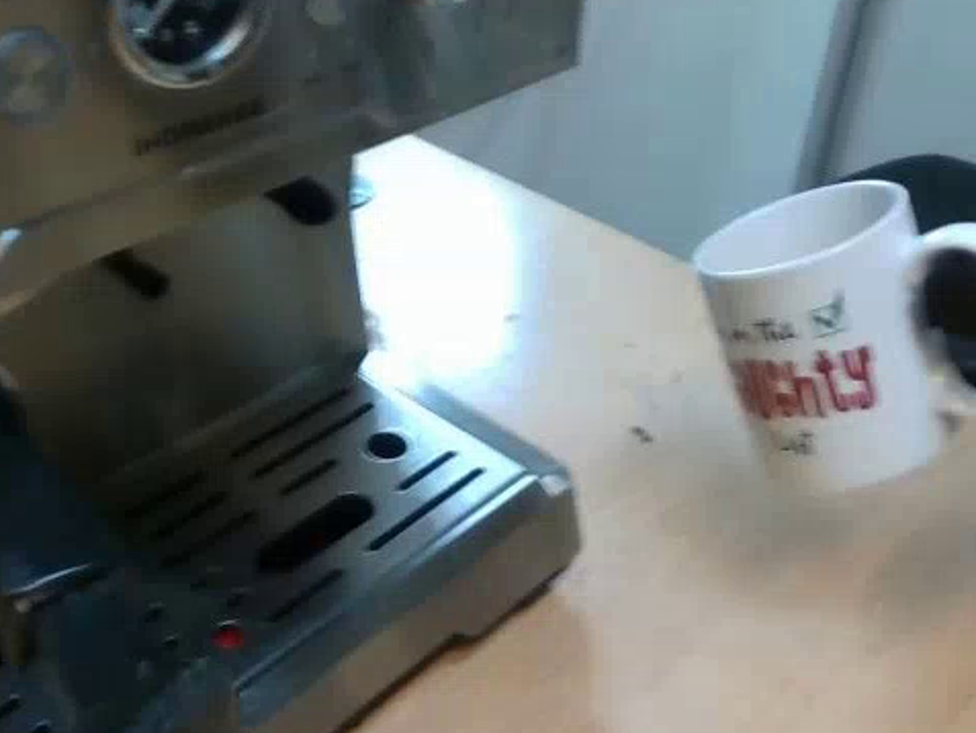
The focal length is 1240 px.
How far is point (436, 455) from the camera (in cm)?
50.9
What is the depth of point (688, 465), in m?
0.609
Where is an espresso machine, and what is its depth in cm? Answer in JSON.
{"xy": [195, 535], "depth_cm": 46.0}
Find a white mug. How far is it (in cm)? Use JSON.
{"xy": [850, 390], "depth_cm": 44.8}
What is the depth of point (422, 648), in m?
0.470
